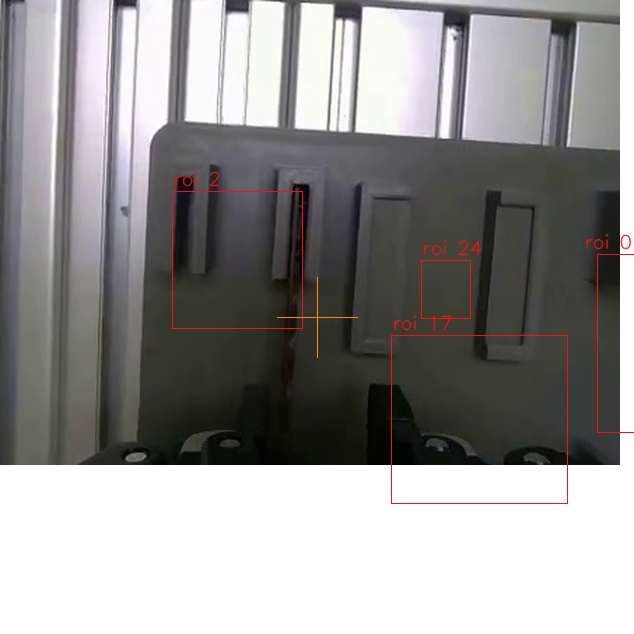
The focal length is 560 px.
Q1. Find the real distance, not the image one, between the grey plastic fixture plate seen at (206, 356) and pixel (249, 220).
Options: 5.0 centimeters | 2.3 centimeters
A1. 5.0 centimeters

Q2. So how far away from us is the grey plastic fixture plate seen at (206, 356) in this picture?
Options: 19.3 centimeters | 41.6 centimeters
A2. 19.3 centimeters

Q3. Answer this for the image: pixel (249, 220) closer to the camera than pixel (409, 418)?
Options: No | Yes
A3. No

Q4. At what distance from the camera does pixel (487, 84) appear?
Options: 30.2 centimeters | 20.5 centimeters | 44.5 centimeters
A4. 20.5 centimeters

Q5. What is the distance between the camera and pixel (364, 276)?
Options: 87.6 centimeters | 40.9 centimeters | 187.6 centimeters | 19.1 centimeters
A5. 19.1 centimeters

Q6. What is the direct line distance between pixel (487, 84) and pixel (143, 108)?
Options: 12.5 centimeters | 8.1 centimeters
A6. 12.5 centimeters

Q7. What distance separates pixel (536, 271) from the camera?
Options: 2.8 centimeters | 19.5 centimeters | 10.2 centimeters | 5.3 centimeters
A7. 19.5 centimeters

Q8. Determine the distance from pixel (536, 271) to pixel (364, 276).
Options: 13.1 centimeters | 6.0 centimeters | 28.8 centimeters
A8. 6.0 centimeters

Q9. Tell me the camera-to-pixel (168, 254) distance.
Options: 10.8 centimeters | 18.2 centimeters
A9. 18.2 centimeters

